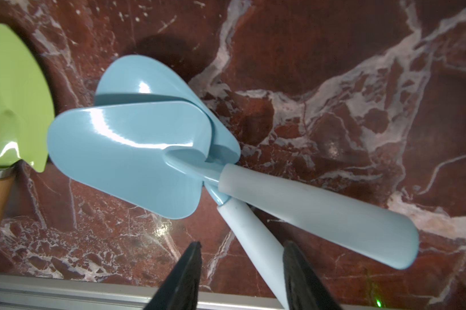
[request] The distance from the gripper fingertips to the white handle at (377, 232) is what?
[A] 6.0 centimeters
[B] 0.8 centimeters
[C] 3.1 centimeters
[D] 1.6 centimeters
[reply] [A]
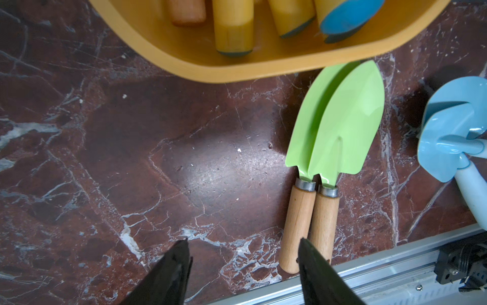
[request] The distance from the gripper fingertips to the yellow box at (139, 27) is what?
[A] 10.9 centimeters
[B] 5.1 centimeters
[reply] [A]
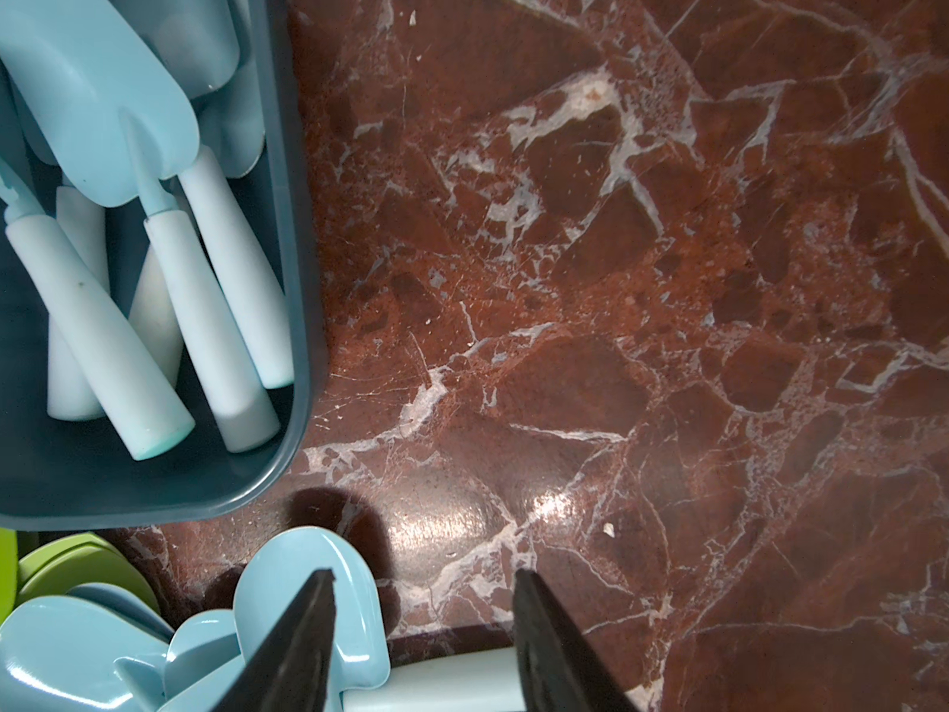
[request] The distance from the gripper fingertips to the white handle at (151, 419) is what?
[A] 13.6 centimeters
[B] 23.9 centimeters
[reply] [A]
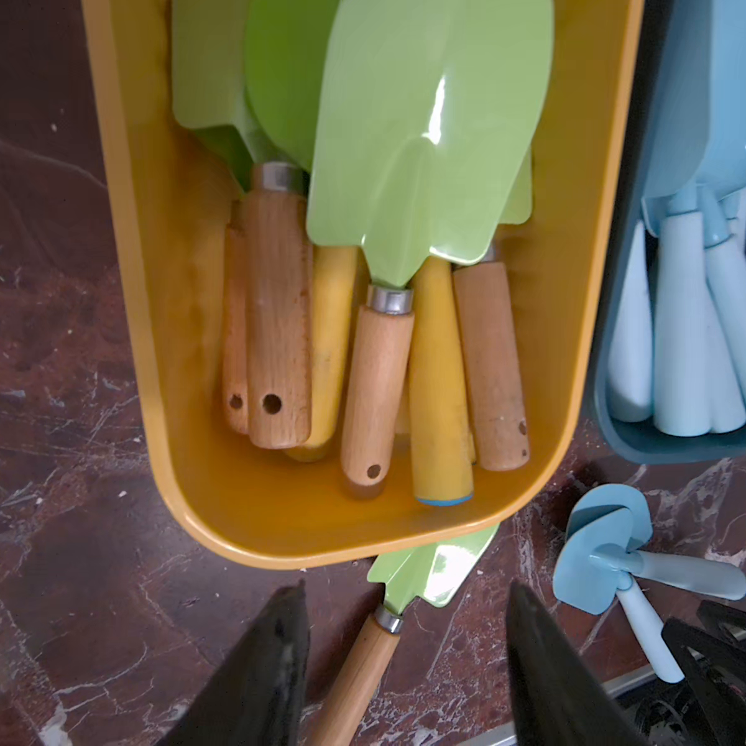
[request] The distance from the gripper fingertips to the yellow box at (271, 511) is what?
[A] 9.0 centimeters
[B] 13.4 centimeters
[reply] [A]
